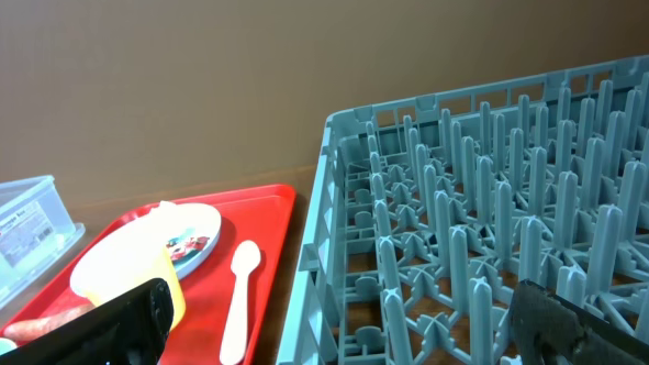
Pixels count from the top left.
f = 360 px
Q1. If the white spoon seen at (x=246, y=258) drifted to the right in the image and the carrot seen at (x=23, y=331) didn't move, would the two get closer horizontally?
Options: yes | no
A1. no

Q2. If this photo were mirrored left-to-right, would the carrot seen at (x=23, y=331) appear on the right or left of the white spoon seen at (x=246, y=258)?
Options: right | left
A2. right

